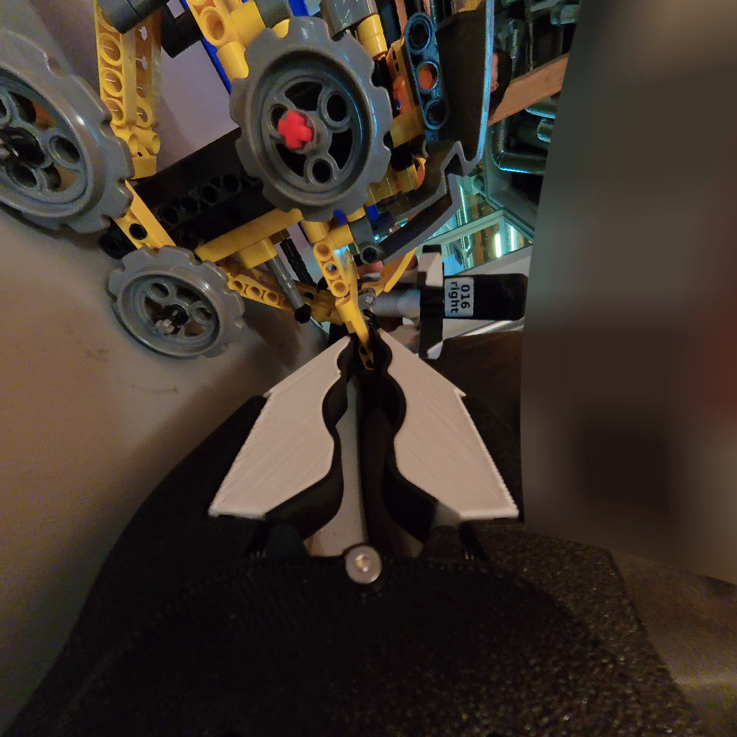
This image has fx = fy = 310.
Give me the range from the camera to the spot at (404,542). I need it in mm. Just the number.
244
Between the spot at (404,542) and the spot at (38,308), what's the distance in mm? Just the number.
252
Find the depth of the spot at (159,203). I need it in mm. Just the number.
101
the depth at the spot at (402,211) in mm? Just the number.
105
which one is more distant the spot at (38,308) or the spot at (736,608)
spot at (736,608)
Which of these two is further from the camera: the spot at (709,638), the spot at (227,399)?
spot at (709,638)
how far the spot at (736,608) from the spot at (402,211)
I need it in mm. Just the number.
289
